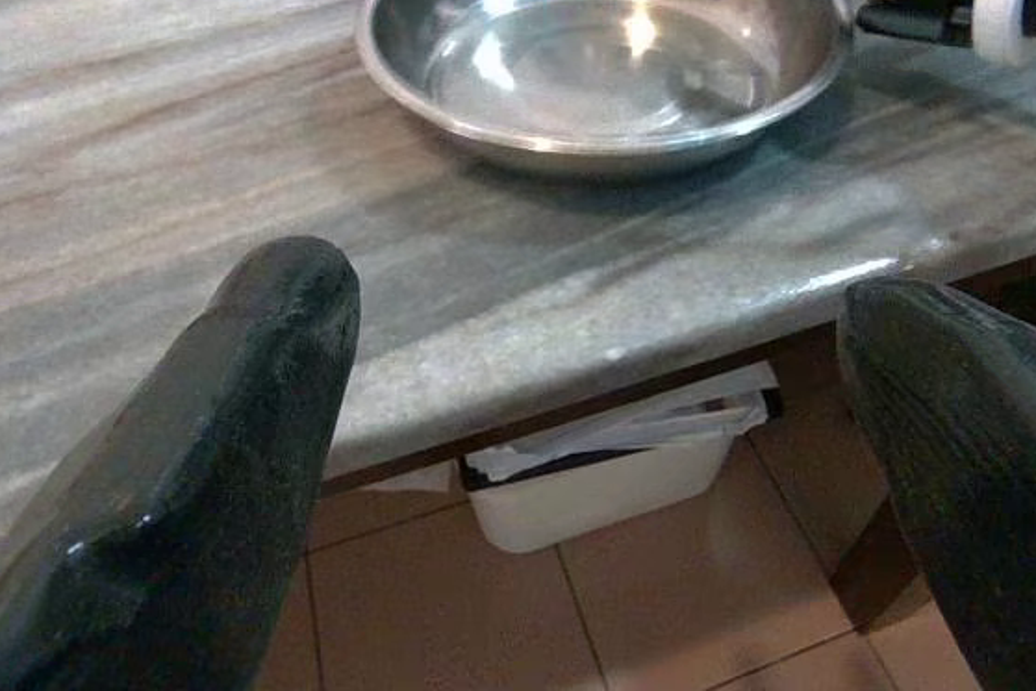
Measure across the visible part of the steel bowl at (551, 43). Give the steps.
Real size ≈ 15.2 cm
Edge pixels: (358, 43), (849, 43)
Size in the image = 849 - 358 = 491 px
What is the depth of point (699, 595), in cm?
82.3
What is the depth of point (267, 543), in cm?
7.2
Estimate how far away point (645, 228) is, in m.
0.209
